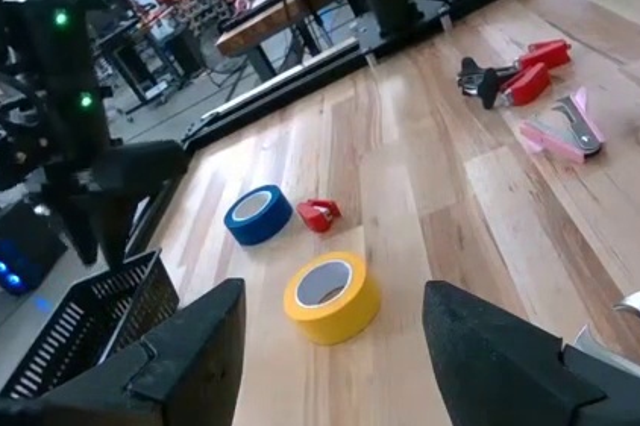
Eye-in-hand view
- Measuring in pixels up from the bottom edge of the photo, is the blue tape roll at pixel (260, 213) at a lesser height than the yellow tape roll at pixel (331, 303)?
- No
- Would a small leftward shift of the gripper, as seen by the wrist camera, take it toward or away from the blue tape roll at pixel (260, 213)?
- Toward
